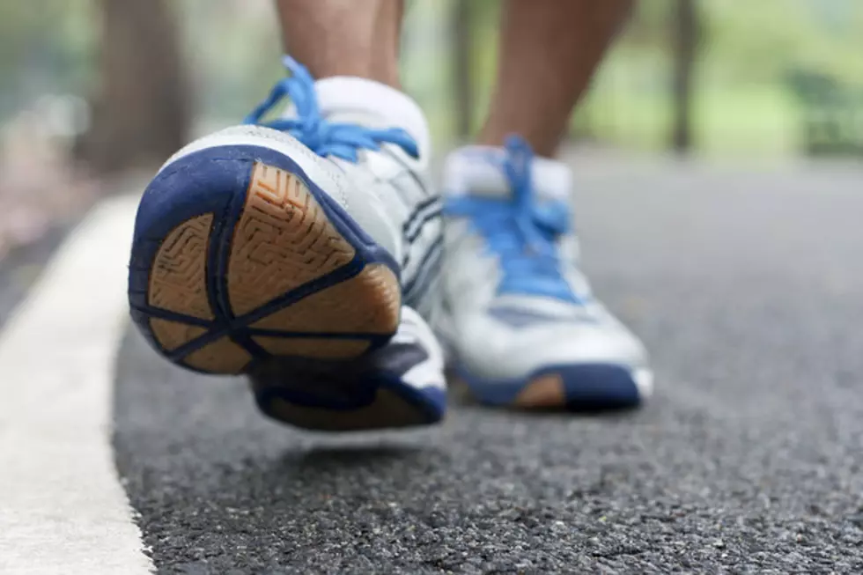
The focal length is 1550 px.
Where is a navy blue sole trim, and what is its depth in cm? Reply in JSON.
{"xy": [226, 206], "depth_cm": 62.3}
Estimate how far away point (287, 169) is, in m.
0.630
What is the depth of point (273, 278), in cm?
64.4
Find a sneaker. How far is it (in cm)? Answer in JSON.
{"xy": [290, 232], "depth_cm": 62.8}
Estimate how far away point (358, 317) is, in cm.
66.8
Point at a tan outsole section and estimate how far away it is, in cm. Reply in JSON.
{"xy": [280, 241], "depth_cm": 63.1}
